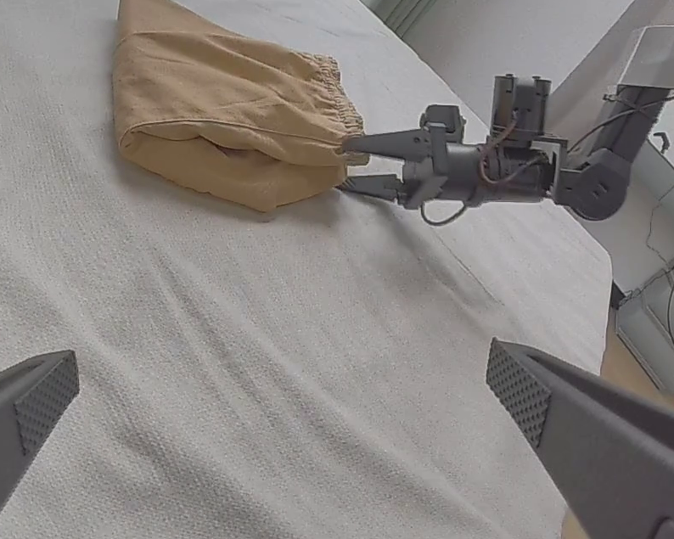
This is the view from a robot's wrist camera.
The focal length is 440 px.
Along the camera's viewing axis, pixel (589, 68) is 1882 mm out.
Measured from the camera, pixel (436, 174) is 396 mm away.
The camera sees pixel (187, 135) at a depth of 278 mm.
